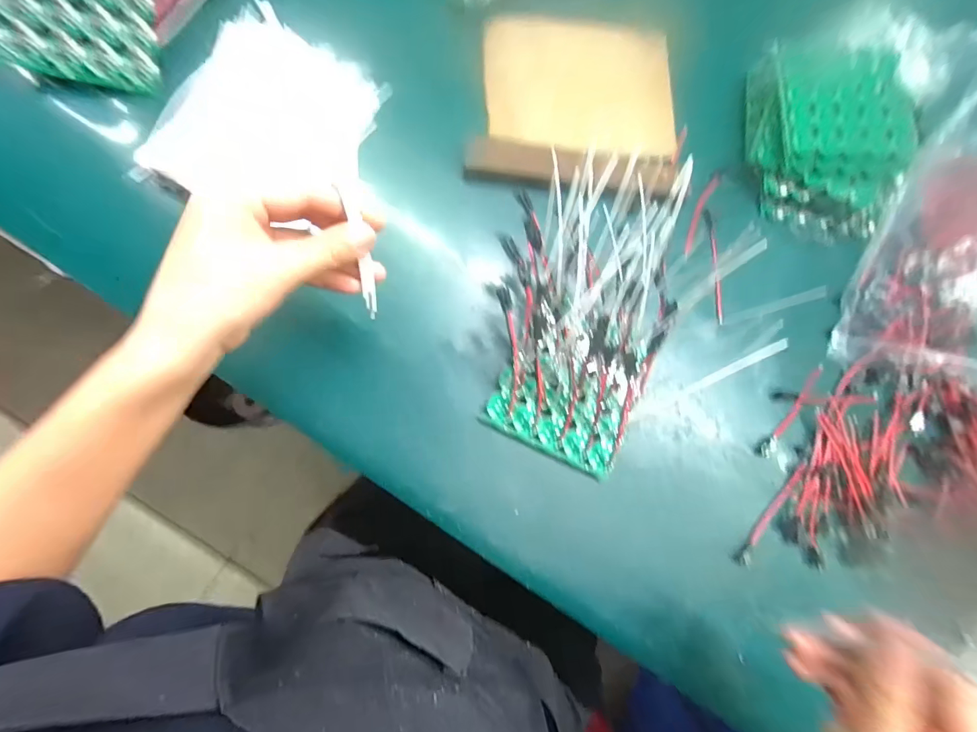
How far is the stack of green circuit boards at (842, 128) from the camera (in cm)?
38.9
